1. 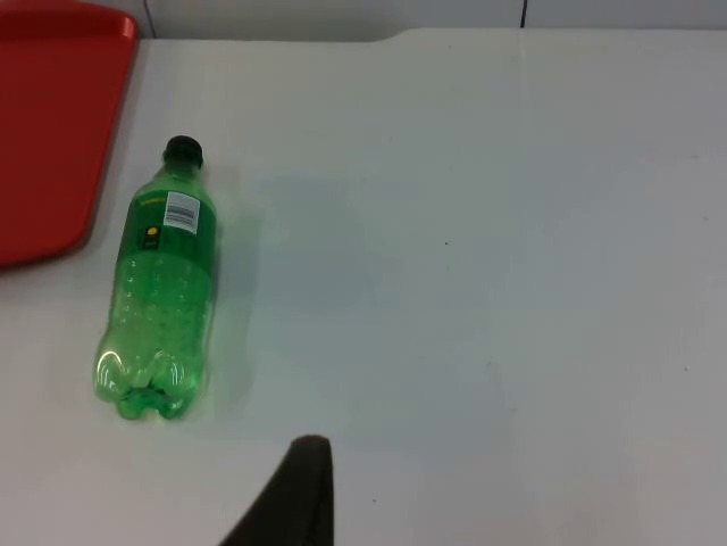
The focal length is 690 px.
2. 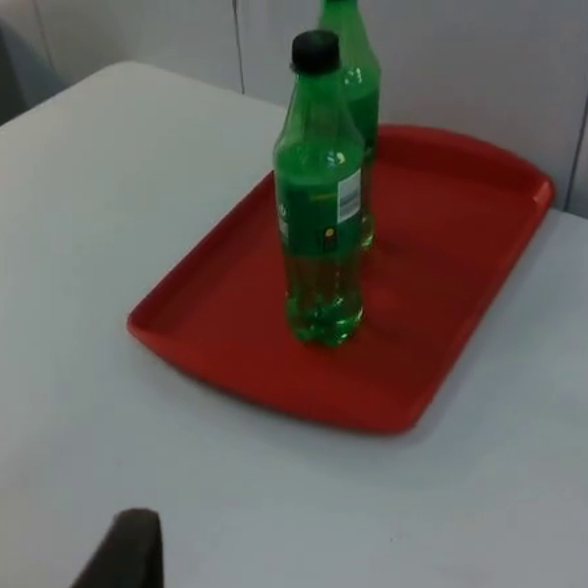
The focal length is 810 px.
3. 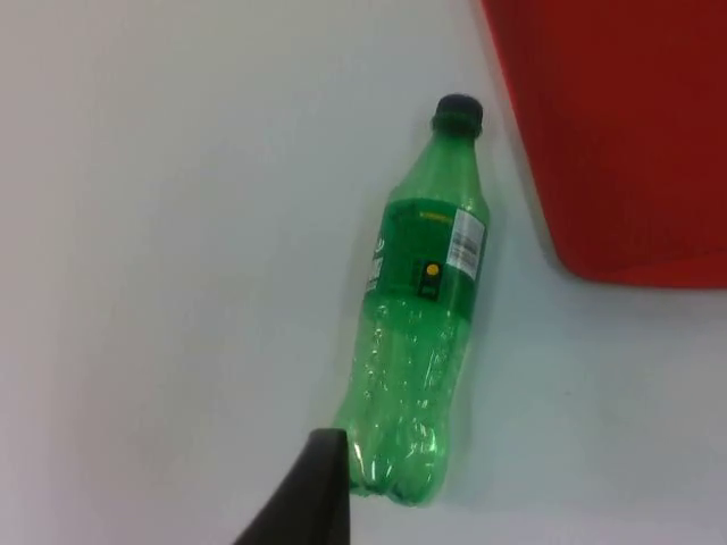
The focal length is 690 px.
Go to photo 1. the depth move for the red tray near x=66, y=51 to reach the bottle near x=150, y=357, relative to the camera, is closer
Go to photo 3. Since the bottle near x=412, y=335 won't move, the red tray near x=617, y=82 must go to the left in the image to meet it.
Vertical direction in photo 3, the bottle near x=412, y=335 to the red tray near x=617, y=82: up.
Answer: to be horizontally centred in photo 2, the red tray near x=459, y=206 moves left.
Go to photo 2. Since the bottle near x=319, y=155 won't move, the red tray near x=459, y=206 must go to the left in the image to meet it.
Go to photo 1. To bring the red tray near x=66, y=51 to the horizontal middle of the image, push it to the right.
